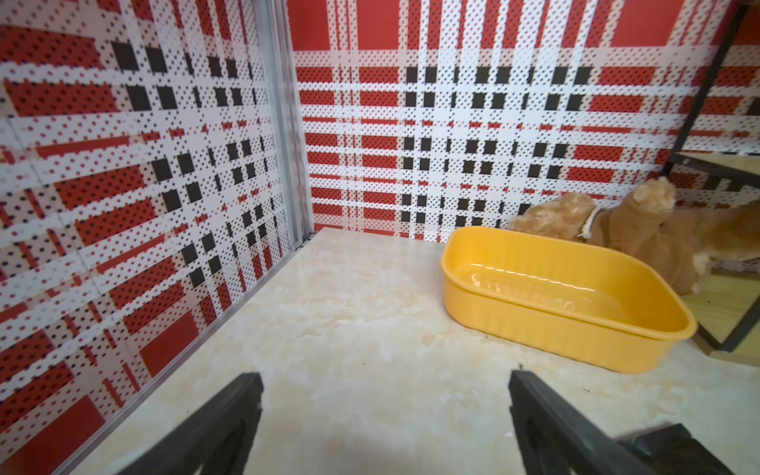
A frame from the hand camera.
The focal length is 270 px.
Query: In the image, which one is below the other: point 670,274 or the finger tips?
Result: The finger tips.
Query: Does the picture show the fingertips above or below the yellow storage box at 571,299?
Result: Below.
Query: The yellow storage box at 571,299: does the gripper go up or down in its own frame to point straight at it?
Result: Down.
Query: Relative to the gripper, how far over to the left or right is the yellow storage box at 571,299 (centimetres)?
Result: Right 26.6 centimetres.
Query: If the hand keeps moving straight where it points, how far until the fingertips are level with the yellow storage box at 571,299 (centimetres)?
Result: 23.4 centimetres.
